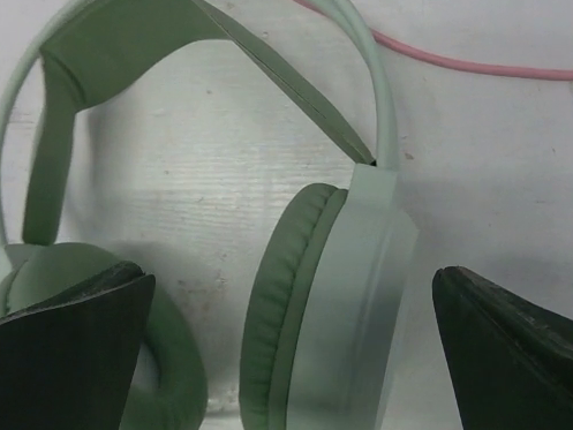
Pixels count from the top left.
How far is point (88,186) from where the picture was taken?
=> I'd estimate 26.6cm.
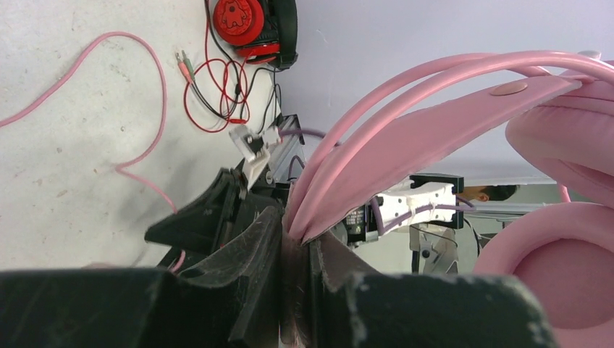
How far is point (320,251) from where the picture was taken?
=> I'd estimate 9.0cm.
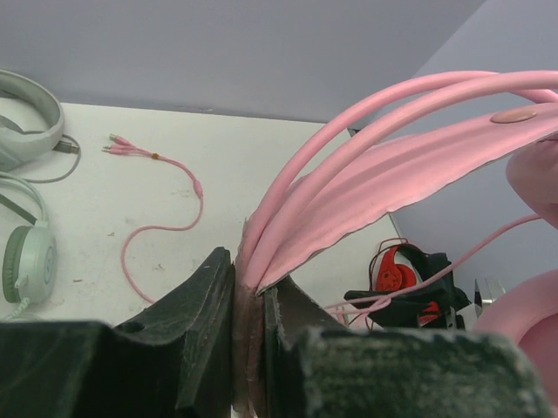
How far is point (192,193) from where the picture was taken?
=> I'd estimate 72.1cm.
